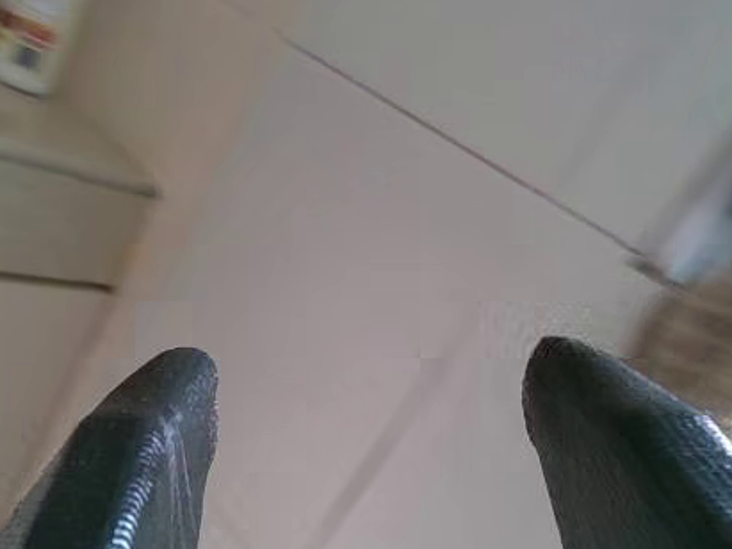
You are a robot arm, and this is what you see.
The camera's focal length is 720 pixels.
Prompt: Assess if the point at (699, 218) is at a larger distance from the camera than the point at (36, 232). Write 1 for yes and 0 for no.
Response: 0

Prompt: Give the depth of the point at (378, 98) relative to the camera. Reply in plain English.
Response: The point at (378, 98) appears at a camera distance of 38.6 cm.

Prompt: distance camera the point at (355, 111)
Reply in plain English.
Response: The point at (355, 111) appears at a camera distance of 39.3 cm.

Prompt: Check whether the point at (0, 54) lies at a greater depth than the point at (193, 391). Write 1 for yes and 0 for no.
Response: 1

